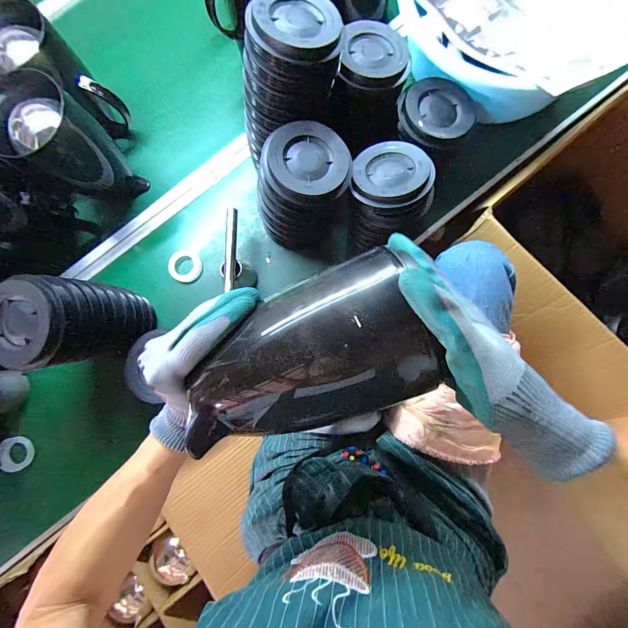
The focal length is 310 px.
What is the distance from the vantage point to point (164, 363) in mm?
234

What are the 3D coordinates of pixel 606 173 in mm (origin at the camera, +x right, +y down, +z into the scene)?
(643, -310, 672)

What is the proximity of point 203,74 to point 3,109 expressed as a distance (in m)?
0.362

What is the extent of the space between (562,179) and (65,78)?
992 mm

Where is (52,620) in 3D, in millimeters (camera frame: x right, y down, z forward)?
(-217, 254, 253)

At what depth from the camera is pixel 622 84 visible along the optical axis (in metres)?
0.529

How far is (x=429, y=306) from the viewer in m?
0.187

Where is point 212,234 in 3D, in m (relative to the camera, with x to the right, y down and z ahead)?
(-0.190, -0.150, 0.573)

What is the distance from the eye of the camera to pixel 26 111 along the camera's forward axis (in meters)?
0.444

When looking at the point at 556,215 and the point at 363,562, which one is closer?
the point at 363,562

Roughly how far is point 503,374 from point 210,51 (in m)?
0.829

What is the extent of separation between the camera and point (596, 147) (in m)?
0.657

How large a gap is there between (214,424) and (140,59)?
29.06 inches

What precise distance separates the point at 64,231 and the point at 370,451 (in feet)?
2.212

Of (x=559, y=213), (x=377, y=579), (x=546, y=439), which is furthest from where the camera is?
(x=559, y=213)

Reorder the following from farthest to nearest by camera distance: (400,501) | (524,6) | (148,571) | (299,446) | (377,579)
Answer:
(148,571), (524,6), (299,446), (400,501), (377,579)

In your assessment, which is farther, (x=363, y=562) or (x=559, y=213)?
(x=559, y=213)

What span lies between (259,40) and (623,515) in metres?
0.561

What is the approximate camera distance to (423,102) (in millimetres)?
467

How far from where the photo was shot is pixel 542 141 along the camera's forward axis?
1.796 ft

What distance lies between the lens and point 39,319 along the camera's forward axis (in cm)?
37.7

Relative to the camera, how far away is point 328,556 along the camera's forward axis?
0.274 m
